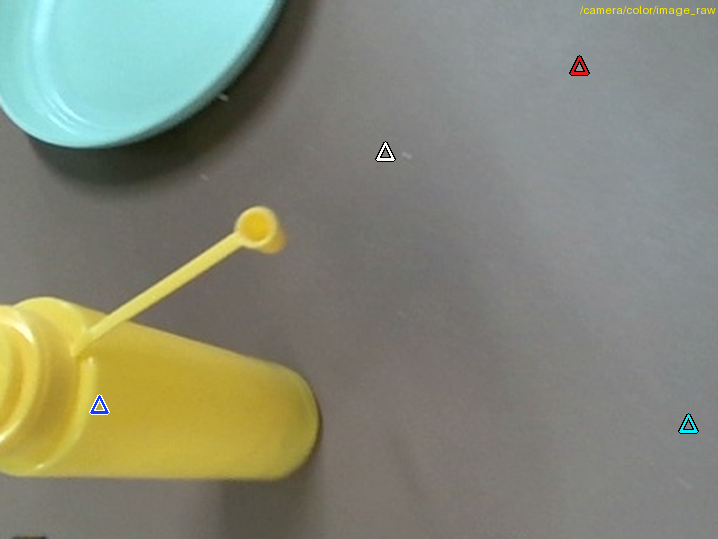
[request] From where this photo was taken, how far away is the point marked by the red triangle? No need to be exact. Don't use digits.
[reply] thirty centimetres
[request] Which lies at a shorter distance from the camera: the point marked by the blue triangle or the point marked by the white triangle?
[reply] the point marked by the blue triangle
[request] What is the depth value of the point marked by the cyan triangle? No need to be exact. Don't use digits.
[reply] twenty-five centimetres
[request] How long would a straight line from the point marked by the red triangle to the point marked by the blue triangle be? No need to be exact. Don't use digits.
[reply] twenty-two centimetres
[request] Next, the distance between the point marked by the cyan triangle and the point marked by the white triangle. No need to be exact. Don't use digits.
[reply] sixteen centimetres
